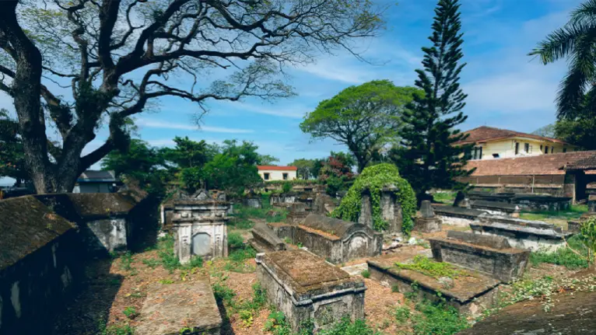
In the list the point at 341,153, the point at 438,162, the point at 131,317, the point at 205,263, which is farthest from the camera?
the point at 341,153

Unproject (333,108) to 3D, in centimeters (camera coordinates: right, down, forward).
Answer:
(356, -594, 2723)

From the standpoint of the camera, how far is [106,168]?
23453 millimetres

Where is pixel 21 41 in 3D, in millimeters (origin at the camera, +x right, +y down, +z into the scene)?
(-7701, -3509, 7543)

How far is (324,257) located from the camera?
8094 mm

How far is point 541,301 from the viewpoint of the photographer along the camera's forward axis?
2.15 m

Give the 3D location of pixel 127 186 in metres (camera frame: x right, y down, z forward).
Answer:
(-10.22, 1.17, 16.28)

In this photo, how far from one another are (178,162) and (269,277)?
26233mm

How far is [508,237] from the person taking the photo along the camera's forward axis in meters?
8.73

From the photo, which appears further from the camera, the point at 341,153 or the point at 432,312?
the point at 341,153

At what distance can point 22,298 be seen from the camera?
3877 mm

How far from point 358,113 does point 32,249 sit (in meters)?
25.4

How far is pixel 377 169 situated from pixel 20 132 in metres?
12.8

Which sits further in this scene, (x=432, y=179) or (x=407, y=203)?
(x=432, y=179)

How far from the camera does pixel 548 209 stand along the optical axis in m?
17.2

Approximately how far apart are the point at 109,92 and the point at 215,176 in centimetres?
974

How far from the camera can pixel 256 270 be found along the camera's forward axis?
6.52 metres

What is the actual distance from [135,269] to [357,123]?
78.6 feet

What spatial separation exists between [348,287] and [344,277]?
0.70 feet

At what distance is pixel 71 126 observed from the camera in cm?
981

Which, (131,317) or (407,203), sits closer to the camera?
(131,317)

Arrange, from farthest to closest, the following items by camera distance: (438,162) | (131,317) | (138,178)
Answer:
(138,178) > (438,162) > (131,317)

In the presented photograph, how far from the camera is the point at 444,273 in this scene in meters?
5.60
